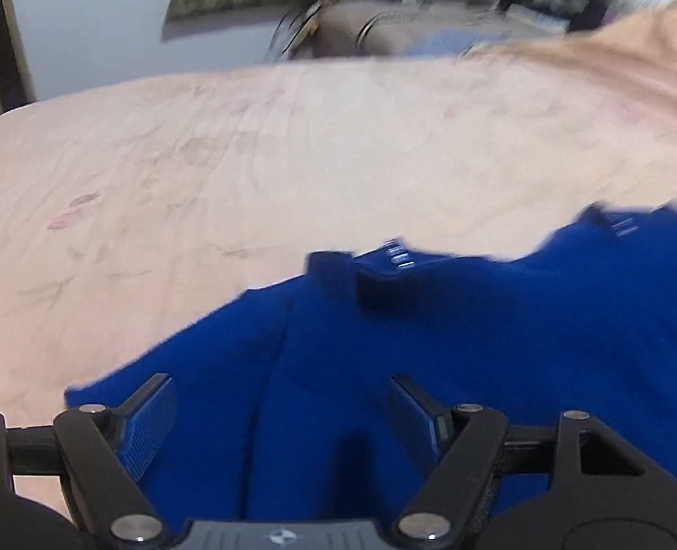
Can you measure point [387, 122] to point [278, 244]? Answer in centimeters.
22.1 centimeters
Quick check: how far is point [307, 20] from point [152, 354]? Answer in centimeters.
124.0 centimeters
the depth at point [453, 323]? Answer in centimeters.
23.1 centimeters
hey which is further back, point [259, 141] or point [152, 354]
Point [259, 141]
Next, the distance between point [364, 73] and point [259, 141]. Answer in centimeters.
23.6 centimeters
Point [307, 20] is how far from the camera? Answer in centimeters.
122.8 centimeters
